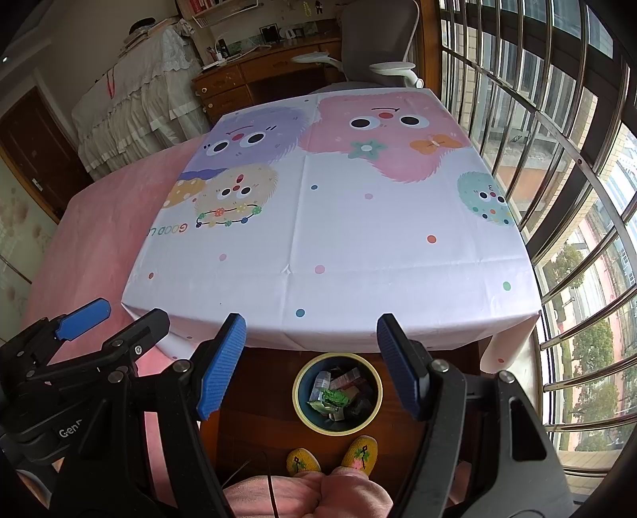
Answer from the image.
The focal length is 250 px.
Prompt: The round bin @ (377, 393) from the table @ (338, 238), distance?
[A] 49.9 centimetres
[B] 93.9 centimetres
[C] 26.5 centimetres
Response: A

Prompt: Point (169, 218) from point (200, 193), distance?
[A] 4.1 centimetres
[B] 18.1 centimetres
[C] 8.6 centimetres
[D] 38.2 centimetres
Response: C

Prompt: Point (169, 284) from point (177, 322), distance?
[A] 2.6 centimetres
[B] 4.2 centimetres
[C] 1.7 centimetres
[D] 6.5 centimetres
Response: D

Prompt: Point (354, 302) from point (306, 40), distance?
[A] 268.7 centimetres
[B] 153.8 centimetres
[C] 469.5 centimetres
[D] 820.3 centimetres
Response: B

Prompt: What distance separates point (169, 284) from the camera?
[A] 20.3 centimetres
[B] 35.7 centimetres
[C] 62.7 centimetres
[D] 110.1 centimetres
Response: B

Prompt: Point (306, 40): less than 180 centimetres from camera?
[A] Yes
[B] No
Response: A

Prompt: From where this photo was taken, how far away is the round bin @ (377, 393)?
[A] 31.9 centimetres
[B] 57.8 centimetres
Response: B

